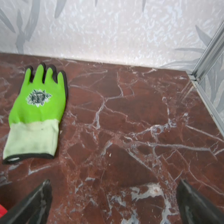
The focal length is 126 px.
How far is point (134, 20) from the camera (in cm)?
35.6
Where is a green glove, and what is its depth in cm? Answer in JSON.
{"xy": [37, 97], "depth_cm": 26.3}
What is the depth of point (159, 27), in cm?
37.0
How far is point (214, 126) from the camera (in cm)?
29.0
